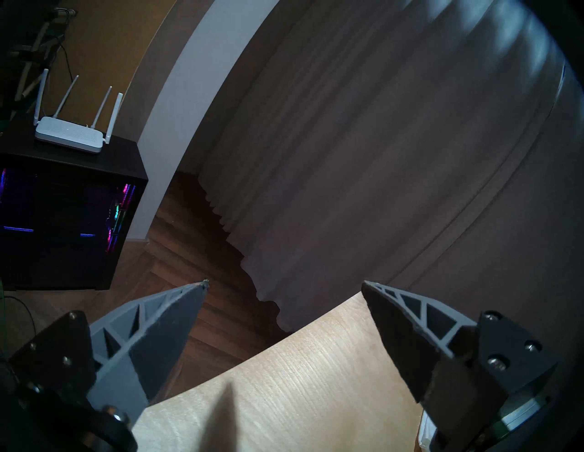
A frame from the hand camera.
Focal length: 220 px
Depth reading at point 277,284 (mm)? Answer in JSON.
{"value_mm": 1356}
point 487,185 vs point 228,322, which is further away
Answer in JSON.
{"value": "point 228,322"}
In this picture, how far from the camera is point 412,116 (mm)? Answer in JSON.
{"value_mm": 997}
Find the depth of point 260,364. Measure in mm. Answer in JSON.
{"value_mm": 210}
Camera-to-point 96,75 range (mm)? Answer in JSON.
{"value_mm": 900}
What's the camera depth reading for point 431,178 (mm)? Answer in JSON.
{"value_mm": 939}
